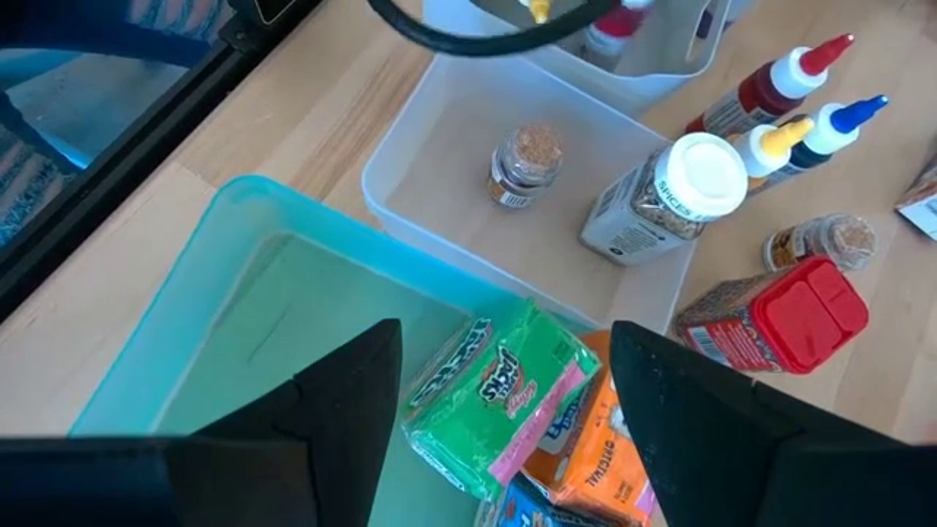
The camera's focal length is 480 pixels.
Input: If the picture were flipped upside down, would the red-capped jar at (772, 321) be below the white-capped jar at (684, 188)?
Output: No.
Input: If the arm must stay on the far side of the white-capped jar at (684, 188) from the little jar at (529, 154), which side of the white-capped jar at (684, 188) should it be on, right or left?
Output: Right.
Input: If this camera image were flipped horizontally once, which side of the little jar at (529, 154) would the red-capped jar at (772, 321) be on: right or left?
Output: Left.
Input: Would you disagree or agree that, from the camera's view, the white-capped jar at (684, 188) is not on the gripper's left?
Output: Agree.
